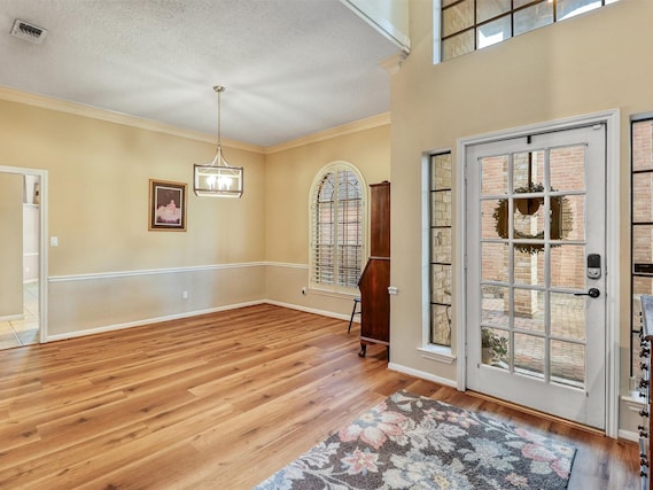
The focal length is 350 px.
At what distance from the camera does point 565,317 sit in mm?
2493

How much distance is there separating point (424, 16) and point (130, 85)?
3122 millimetres

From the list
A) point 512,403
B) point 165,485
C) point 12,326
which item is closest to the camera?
point 165,485

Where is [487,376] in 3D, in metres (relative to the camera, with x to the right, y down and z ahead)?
(1.30, 1.07, 2.83)

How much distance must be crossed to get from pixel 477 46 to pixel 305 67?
1563 millimetres

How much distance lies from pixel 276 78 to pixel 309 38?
854 millimetres

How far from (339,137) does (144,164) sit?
2.95 meters

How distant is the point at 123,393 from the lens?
289cm

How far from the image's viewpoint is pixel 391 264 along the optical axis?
11.3ft

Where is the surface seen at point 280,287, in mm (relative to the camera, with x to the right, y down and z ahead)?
(-852, 788, 6419)

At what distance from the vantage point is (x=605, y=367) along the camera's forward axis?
2.30 meters

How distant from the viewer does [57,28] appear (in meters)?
2.73

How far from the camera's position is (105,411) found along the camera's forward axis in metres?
2.59

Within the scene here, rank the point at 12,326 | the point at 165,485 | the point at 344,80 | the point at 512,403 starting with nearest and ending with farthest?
the point at 165,485, the point at 512,403, the point at 344,80, the point at 12,326

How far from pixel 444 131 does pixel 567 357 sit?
6.53 ft

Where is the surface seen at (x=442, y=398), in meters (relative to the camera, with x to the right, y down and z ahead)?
(0.93, 1.24, 2.80)

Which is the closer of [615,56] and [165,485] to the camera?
[165,485]

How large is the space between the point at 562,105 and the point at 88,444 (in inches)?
152

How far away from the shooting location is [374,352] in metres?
3.95

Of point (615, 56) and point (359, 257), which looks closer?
point (615, 56)

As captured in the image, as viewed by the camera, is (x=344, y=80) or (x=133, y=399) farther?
(x=344, y=80)

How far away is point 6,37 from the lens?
9.39 ft

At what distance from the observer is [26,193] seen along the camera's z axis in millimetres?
7656
